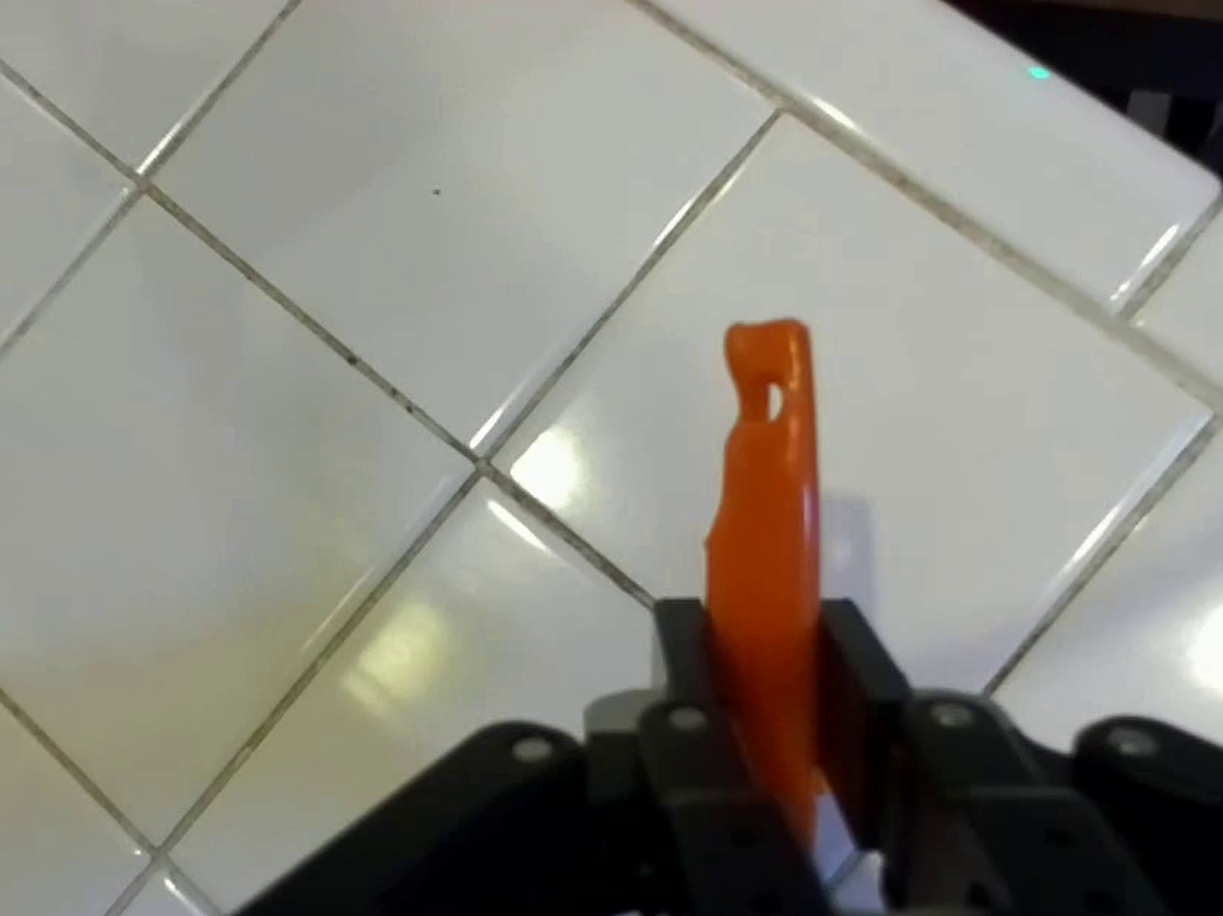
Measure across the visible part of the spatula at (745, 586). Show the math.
Real size ≈ 1.6 cm
Edges: (705, 588), (818, 584)
Apparent size = √((818 − 705)² + (588 − 584)²) = 113 px
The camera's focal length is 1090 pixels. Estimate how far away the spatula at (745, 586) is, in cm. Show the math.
Depth = focal length × real size ÷ apparent size = 1090 × 1.6 ÷ 113 = 15.4 cm
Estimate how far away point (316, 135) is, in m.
0.260
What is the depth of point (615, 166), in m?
0.245
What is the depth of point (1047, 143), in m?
0.228
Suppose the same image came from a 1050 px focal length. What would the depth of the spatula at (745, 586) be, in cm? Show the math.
Depth = focal length × real size ÷ apparent size = 1050 × 1.6 ÷ 113 = 14.9 cm
